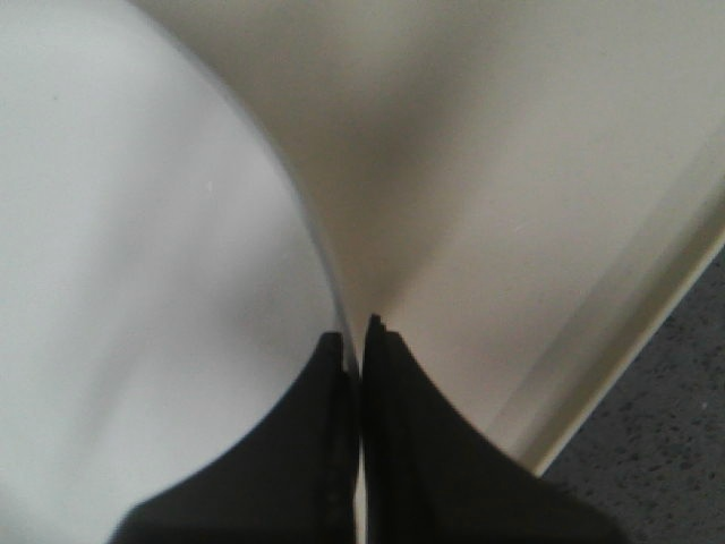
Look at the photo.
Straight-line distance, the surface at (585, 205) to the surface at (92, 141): 0.143 metres.
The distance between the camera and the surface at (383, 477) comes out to 0.088 metres.
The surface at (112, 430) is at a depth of 0.172 metres.
